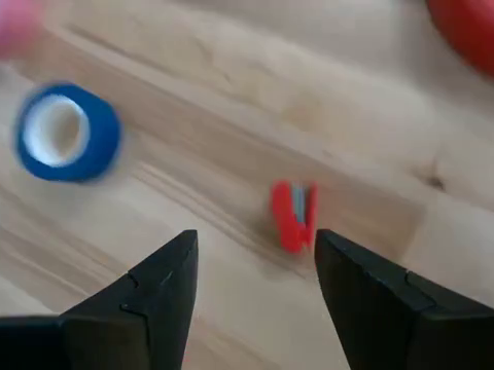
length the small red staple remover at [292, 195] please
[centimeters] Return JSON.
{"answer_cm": 4.1}

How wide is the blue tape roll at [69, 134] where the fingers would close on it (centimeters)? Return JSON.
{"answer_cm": 6.5}

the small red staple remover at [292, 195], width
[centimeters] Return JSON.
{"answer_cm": 2.4}

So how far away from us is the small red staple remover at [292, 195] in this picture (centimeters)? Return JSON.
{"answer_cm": 19.5}

